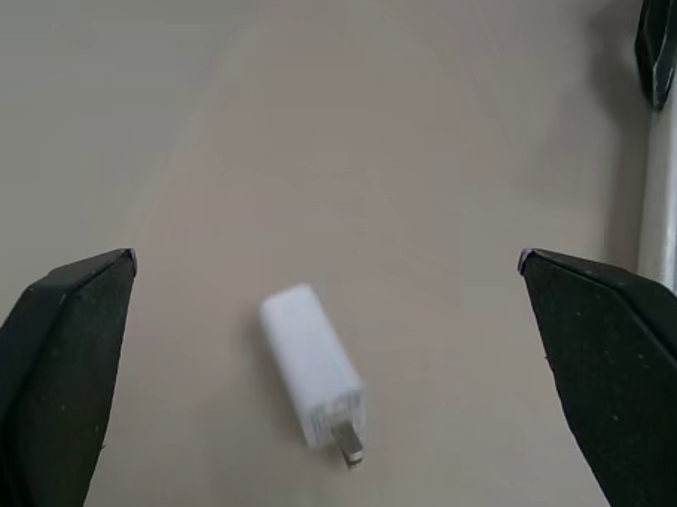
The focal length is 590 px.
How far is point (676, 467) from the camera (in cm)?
6.4
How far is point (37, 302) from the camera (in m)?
0.073
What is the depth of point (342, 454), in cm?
20.2
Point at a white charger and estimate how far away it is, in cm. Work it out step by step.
Position in the image: (322, 379)
Endpoints: (288, 290), (355, 465)
Size in pixels = sqrt((355 - 288)^2 + (465 - 290)^2) = 187 px
Physical size: about 6.5 cm
Distance from the camera = focal length * physical size / size in pixels = 590 * 6.5 / 187 = 20.5 cm
